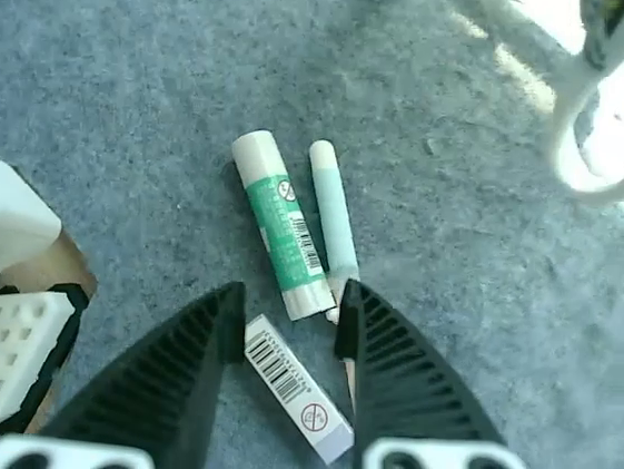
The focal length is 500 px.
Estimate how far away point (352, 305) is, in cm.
11.9
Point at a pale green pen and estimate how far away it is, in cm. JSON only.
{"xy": [329, 214], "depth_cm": 21.4}
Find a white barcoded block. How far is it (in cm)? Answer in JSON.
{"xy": [290, 386], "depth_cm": 19.2}
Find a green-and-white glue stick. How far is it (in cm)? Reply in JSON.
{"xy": [278, 218], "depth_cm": 20.5}
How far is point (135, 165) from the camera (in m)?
0.230
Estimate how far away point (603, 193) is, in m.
0.221
